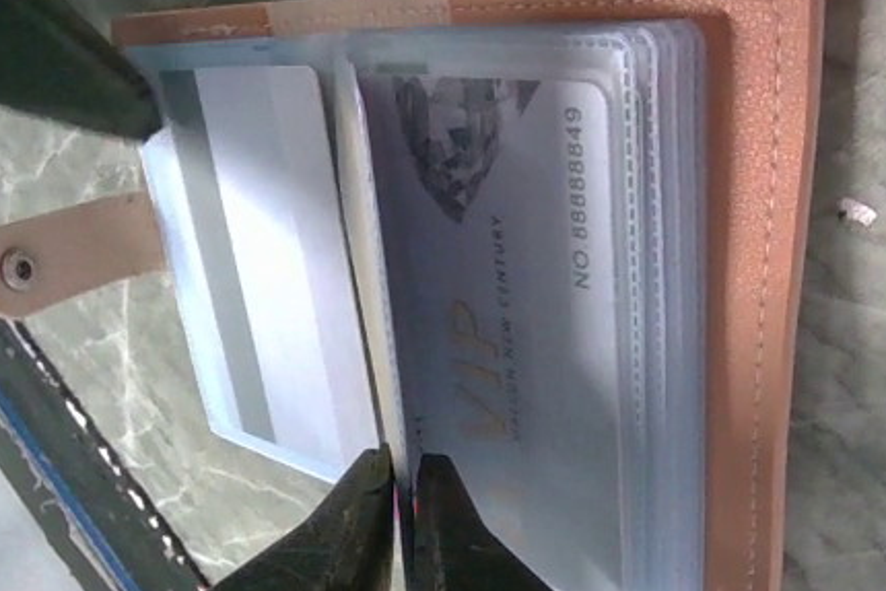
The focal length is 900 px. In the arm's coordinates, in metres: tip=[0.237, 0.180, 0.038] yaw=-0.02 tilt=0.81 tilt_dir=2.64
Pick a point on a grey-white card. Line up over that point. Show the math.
Grey-white card: pixel (260, 262)
Spot straight below the gripper: (517, 401)
Offset right in the image ~ -0.059 m
Offset up in the image ~ 0.015 m
Image right, in the arm's axes = (cos(yaw), sin(yaw)) = (cos(-0.02), sin(-0.02)) = (1.000, -0.020)
Image up, in the arm's axes = (-sin(yaw), cos(yaw)) = (0.020, 1.000)
Move = offset right * image right + offset up * image up = -0.059 * (1.000, -0.020) + 0.015 * (0.020, 1.000) = (-0.059, 0.016) m
New position = tip + move = (0.237, 0.180) + (-0.059, 0.016) = (0.178, 0.196) m
Length of the move = sqrt((-0.059)**2 + 0.016**2) = 0.061 m
Lined up before moving (within 0.02 m)? 0.061 >= 0.02, so no
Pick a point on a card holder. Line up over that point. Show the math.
Card holder: pixel (765, 283)
Spot straight below the gripper: (517, 401)
Offset right in the image ~ 0.044 m
Offset up in the image ~ 0.041 m
Image right, in the arm's axes = (cos(yaw), sin(yaw)) = (cos(-0.02), sin(-0.02)) = (1.000, -0.020)
Image up, in the arm's axes = (-sin(yaw), cos(yaw)) = (0.020, 1.000)
Move = offset right * image right + offset up * image up = 0.044 * (1.000, -0.020) + 0.041 * (0.020, 1.000) = (0.045, 0.040) m
New position = tip + move = (0.237, 0.180) + (0.045, 0.040) = (0.282, 0.220) m
Length of the move = sqrt(0.045**2 + 0.040**2) = 0.060 m
Lined up before moving (within 0.02 m)? 0.060 >= 0.02, so no
